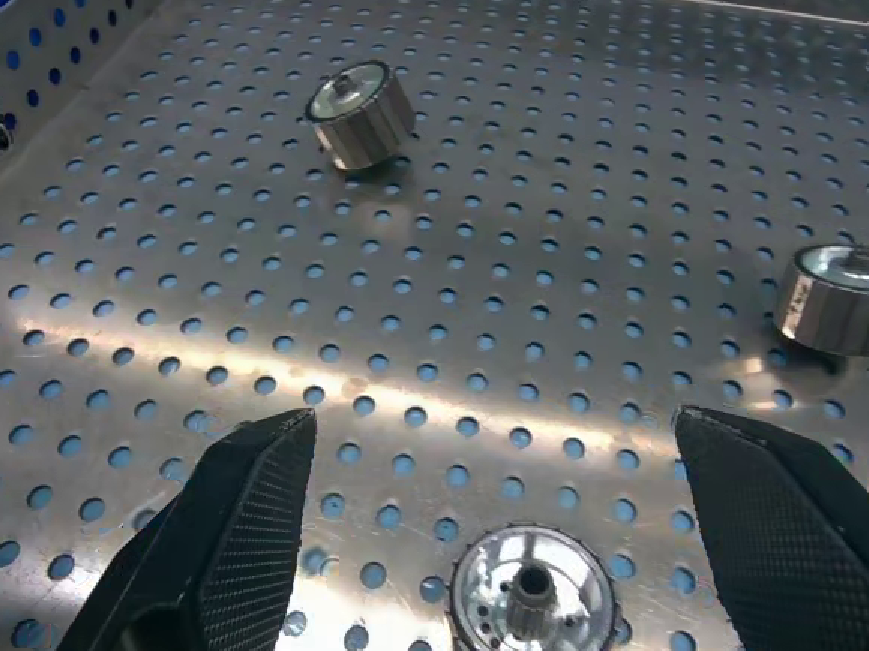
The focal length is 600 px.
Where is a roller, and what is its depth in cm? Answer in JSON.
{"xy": [533, 612], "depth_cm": 12.5}
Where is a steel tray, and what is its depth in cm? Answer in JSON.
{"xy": [586, 225], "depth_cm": 22.8}
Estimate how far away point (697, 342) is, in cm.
19.9
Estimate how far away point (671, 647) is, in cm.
14.7
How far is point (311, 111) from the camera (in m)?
0.23
